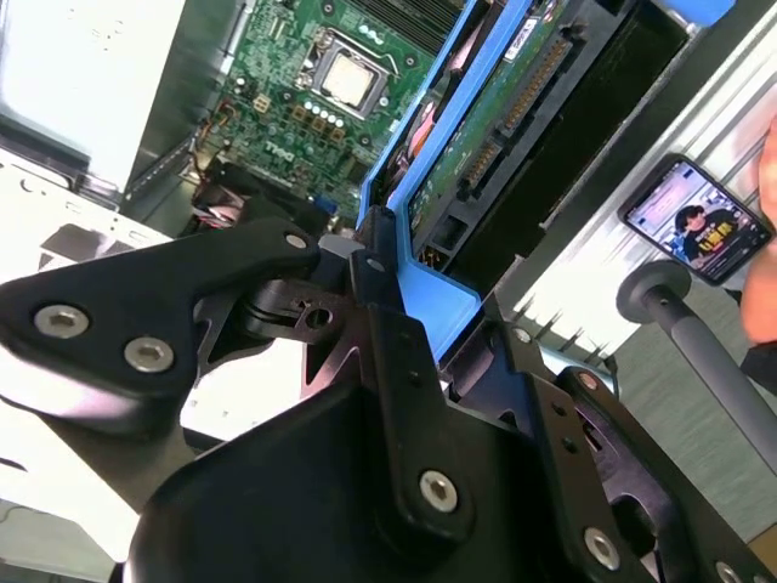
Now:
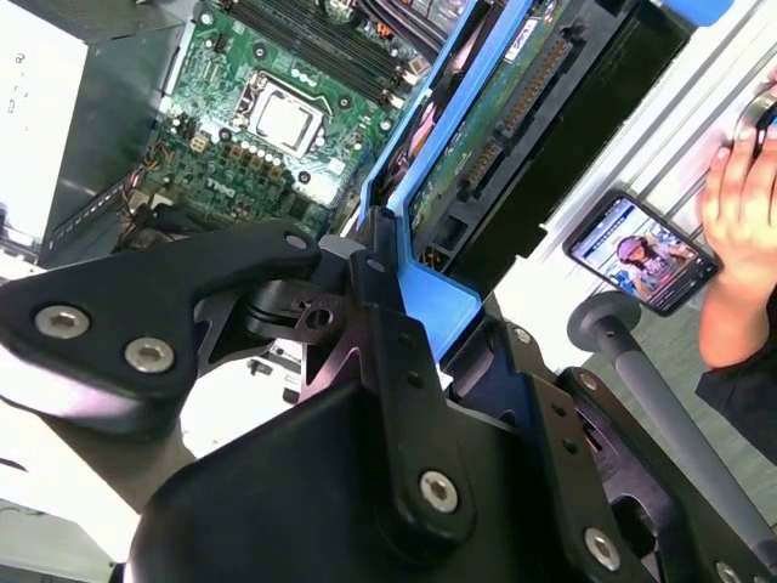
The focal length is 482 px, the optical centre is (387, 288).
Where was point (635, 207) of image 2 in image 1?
[694, 170]
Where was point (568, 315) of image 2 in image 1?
[617, 285]
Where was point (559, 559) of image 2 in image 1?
on the gripper
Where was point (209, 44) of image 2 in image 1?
[278, 0]
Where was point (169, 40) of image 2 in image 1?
out of view
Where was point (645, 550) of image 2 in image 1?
on the gripper
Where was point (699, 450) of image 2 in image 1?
[761, 414]
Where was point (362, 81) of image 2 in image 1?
[431, 38]
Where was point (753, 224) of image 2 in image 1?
out of view
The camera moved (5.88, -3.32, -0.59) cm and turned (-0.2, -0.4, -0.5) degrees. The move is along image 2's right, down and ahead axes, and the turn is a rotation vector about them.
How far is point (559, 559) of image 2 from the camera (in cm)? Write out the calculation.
In image 1: it moves with the camera, so can't triangulate
Depth by eye ≈ 6.7 cm
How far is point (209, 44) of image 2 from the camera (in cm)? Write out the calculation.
In image 1: (278, 0)
Lens distortion: small
Without the rotation = (278, 0) rotated by (0.2, 0.4, 0.5) degrees = (284, -3)
Shift in x = 284 - 209 = 75 px
Pixels from centre = 284 - 387 = -103 px
Depth = (focal length × move right - pixels from centre × move ahead) / shift = (482 × 5.88 - (-103) × (-0.59)) / 75 = (2834.16 - 60.77) / 75 = 2773.39 / 75 = 37.0 cm
